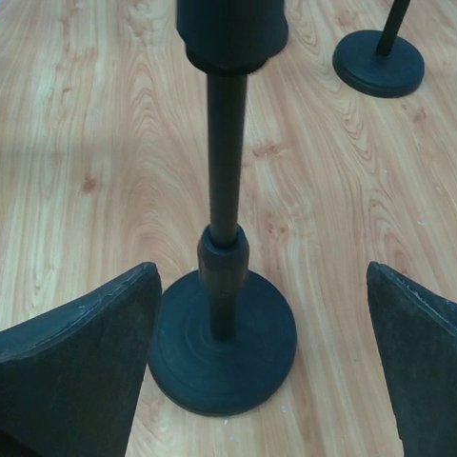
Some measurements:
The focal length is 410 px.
Prompt: Determine whether the stand at <377, 59> is within 60 centimetres of the end-effector fingertips.
Response: yes

